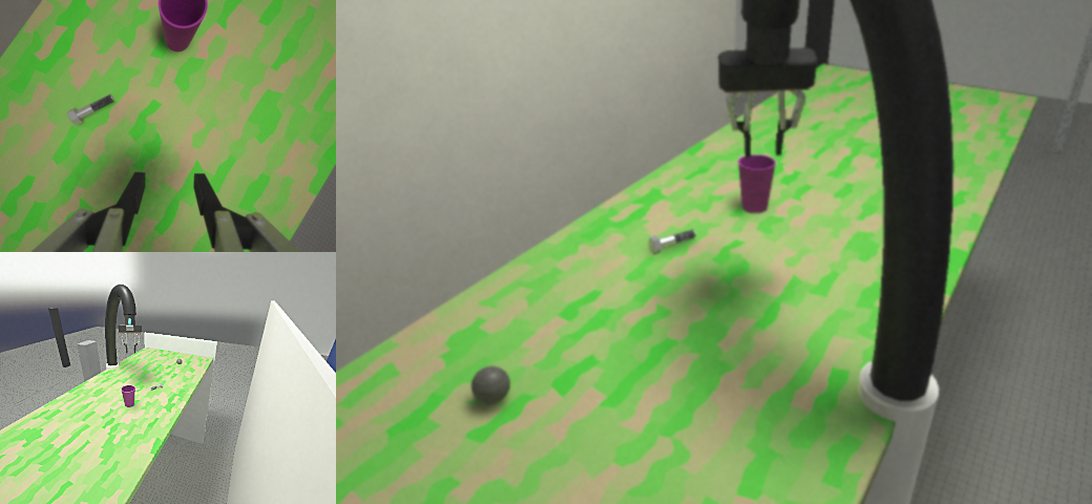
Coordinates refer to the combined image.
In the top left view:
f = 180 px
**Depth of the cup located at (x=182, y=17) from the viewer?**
30.0 cm from the camera.

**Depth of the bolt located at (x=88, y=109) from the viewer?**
29.8 cm from the camera.

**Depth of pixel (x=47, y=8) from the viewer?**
32.4 cm from the camera.

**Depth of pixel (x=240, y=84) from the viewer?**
32.6 cm from the camera.

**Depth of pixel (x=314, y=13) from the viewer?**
33.5 cm from the camera.

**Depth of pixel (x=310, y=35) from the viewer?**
33.3 cm from the camera.

